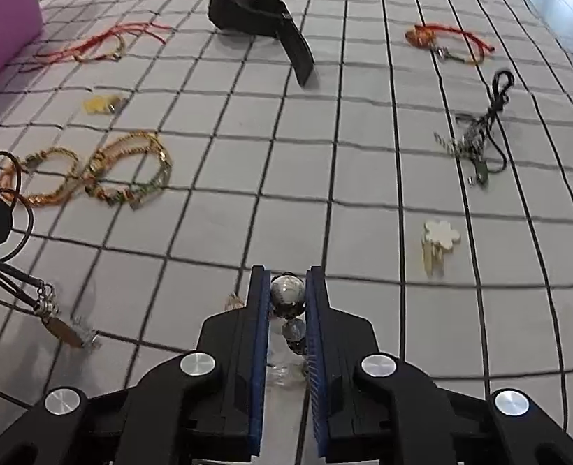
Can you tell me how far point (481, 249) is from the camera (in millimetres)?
211

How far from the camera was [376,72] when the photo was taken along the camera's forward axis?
31.0cm

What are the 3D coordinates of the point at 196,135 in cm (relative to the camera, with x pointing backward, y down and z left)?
(-27.0, -6.3, 5.9)

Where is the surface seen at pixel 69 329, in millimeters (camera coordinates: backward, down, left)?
(-183, 48, 102)

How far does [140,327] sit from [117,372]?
0.082 feet

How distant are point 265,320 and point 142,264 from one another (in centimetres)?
13.0

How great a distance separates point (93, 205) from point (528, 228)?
0.825ft

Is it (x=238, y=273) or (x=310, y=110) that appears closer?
(x=238, y=273)

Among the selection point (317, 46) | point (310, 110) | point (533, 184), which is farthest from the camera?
point (317, 46)

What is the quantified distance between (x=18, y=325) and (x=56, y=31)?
1.181 ft

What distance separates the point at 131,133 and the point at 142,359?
159mm

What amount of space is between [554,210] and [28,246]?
1.018ft

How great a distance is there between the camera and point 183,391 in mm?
75

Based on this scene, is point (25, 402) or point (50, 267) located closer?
point (25, 402)

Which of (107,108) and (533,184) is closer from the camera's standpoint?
(533,184)

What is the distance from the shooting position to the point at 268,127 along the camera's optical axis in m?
0.273

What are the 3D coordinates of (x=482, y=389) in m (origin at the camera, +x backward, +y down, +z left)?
(-0.166, 0.071, -0.085)

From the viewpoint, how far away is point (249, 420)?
7.3 cm

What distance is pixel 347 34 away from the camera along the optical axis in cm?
35.0

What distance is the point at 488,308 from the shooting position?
19.0cm

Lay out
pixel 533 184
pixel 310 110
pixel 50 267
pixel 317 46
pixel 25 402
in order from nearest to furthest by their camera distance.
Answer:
pixel 25 402 → pixel 50 267 → pixel 533 184 → pixel 310 110 → pixel 317 46

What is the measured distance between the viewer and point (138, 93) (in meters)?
0.302

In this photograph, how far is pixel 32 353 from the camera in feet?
0.589
